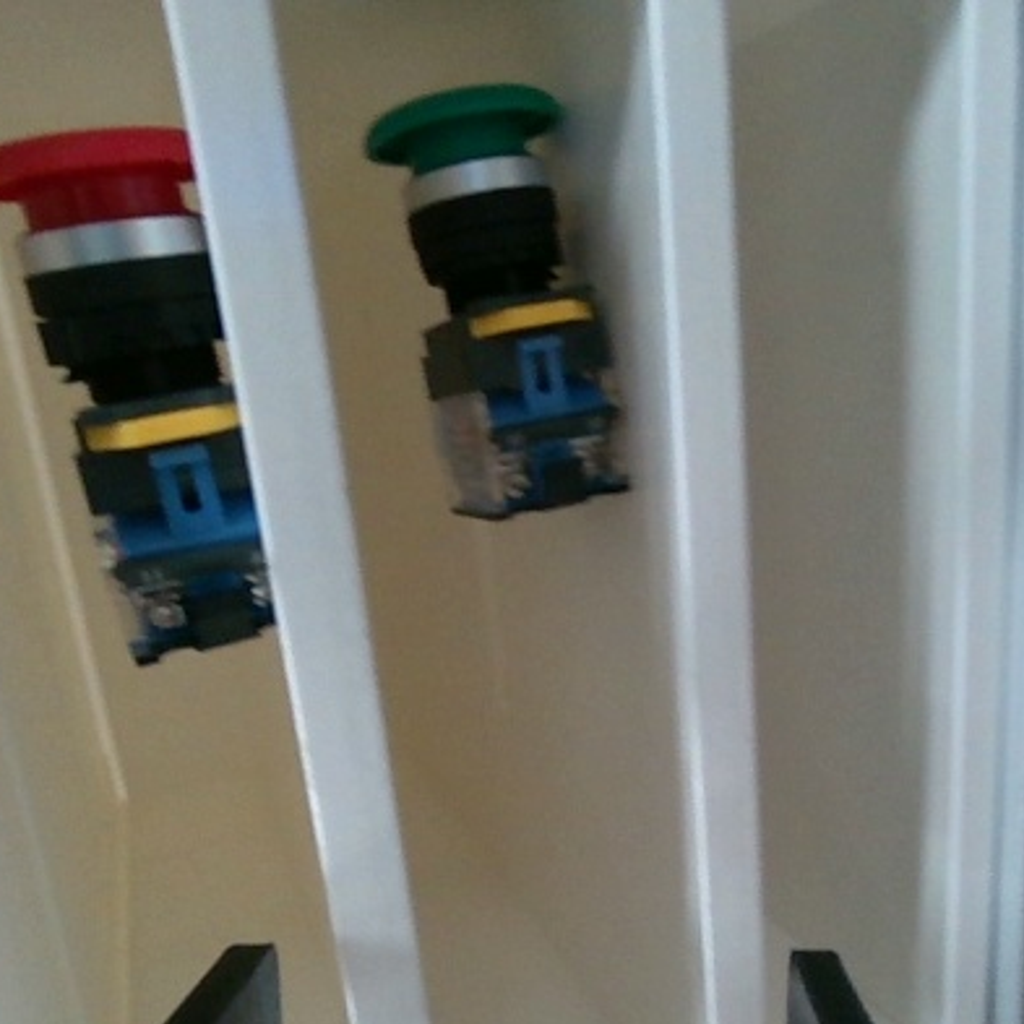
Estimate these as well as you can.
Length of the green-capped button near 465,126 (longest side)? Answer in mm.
36 mm
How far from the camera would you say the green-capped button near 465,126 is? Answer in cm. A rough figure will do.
18 cm
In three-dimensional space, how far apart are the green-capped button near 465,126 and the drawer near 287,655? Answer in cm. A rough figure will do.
10 cm
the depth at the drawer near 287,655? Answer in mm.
142 mm
